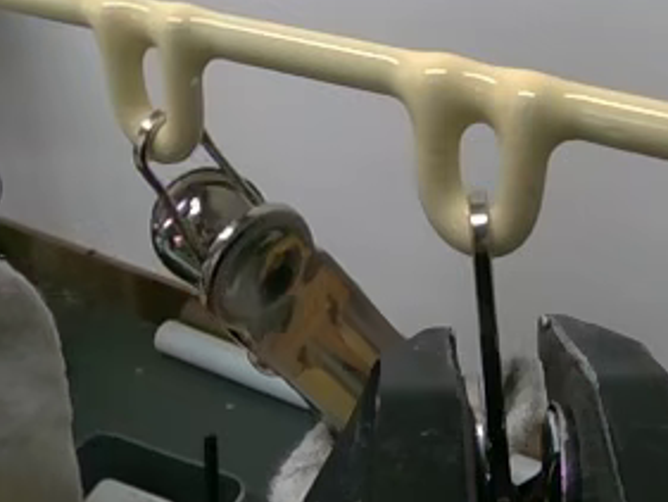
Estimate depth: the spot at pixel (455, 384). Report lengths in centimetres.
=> 8.0 centimetres
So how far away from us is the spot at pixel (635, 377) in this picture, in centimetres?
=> 7.9 centimetres
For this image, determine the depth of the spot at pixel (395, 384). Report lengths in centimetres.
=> 8.0 centimetres
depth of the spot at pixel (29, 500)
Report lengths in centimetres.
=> 23.5 centimetres
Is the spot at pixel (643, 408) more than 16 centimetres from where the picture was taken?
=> No
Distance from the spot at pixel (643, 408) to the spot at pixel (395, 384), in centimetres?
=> 2.1 centimetres
